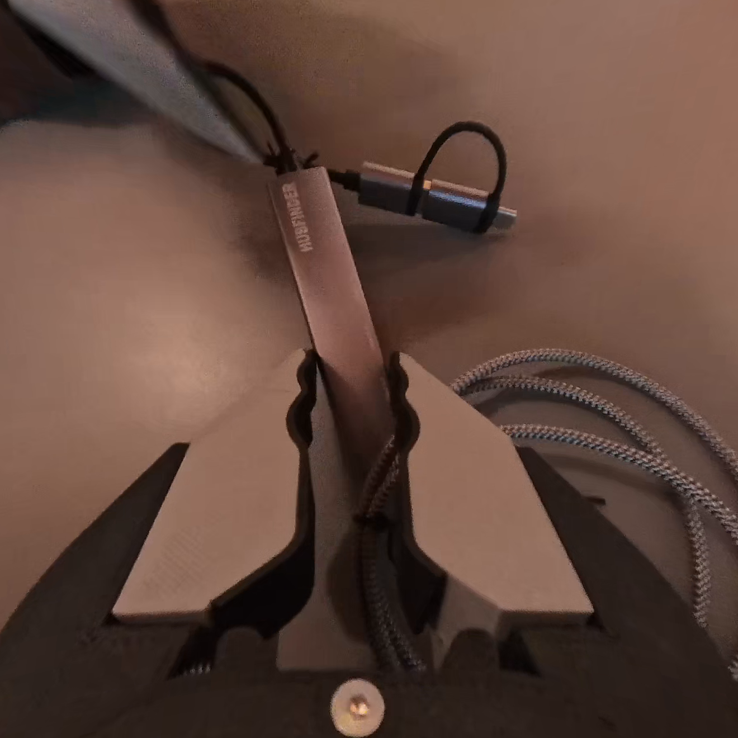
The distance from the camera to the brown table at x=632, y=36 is 7.8 inches.
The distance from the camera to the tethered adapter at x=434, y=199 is 6.5 inches.
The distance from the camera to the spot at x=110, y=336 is 7.2 inches.
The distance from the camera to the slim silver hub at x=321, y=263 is 6.1 inches.
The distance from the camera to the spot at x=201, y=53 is 8.9 inches.
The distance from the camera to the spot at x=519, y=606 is 2.5 inches.
